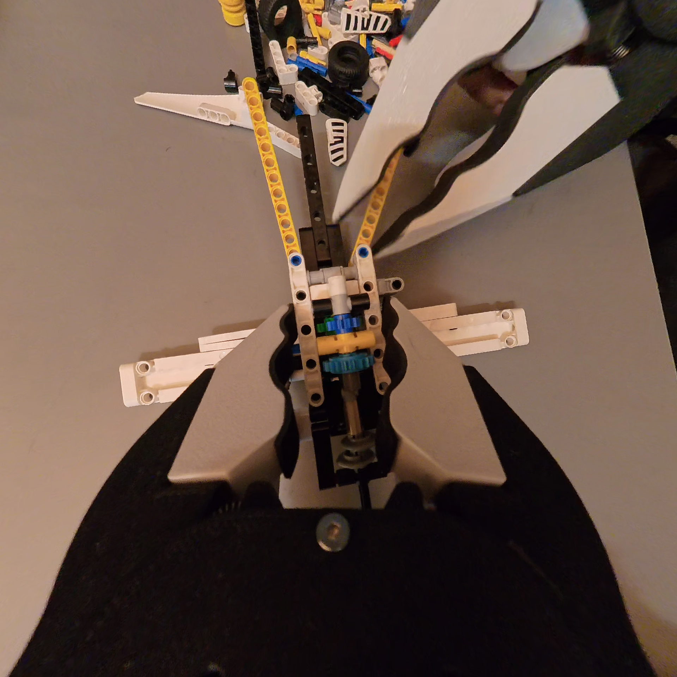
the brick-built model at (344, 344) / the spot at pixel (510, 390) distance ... 12.1 cm
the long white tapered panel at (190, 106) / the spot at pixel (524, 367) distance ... 28.6 cm
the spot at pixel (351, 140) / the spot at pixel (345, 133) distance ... 0.8 cm
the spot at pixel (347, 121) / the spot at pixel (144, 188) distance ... 14.9 cm
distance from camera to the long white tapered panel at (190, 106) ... 19.8 cm
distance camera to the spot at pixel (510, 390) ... 17.7 cm
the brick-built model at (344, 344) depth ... 12.2 cm
